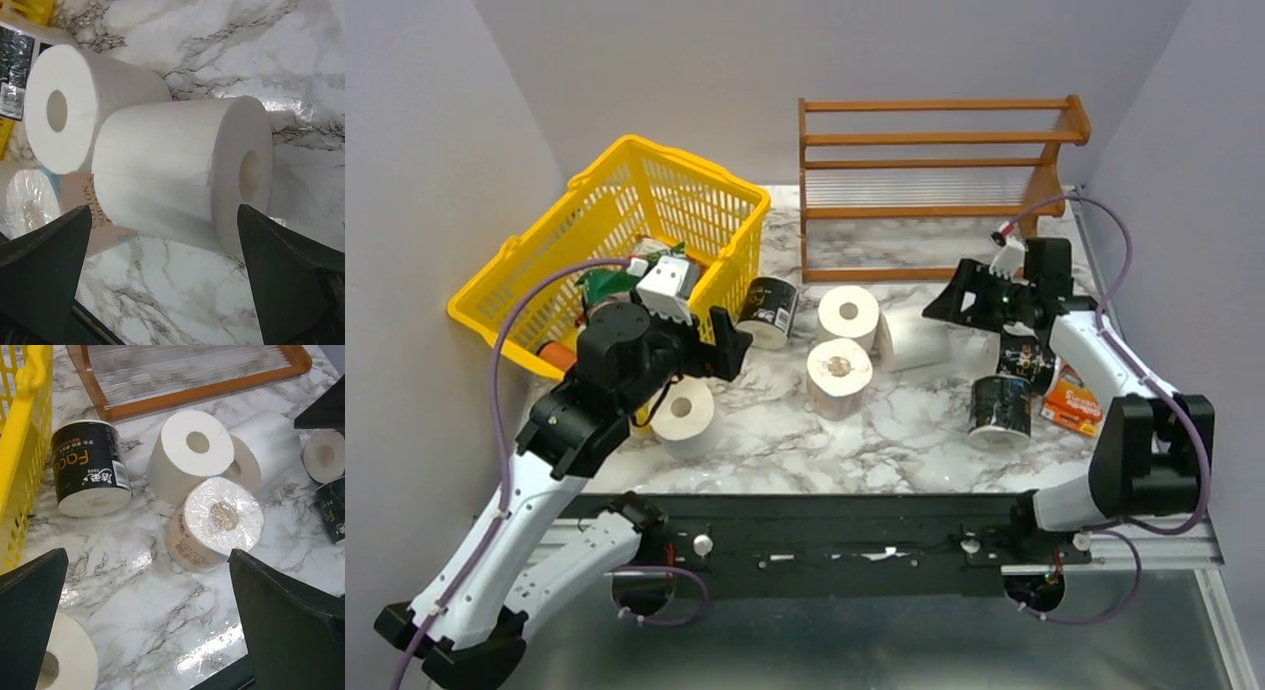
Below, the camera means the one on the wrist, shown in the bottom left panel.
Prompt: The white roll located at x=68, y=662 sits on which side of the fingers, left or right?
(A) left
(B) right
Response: A

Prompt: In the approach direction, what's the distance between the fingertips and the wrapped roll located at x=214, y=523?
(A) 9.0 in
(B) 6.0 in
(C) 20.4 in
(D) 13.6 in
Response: B

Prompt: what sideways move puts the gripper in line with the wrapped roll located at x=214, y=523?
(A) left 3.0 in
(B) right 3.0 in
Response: B

